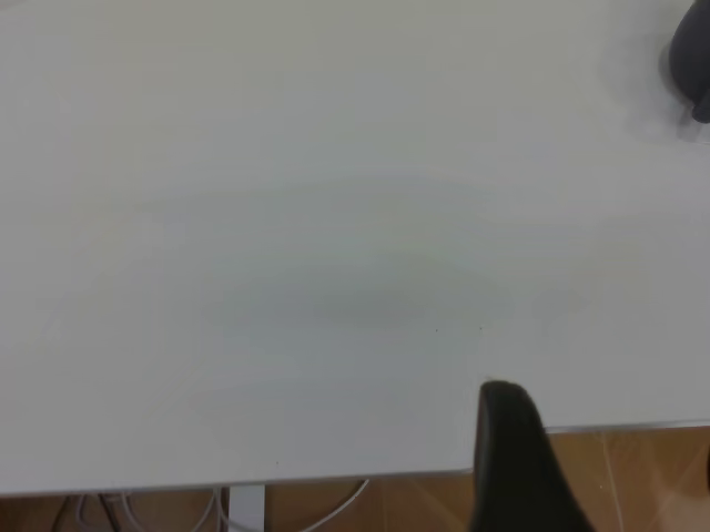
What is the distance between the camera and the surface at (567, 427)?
approx. 45 centimetres

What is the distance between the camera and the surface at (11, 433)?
approx. 45 centimetres

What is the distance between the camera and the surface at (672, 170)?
approx. 55 centimetres

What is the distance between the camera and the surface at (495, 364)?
approx. 47 centimetres

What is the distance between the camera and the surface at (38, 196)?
approx. 53 centimetres

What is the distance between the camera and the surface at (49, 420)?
approx. 46 centimetres

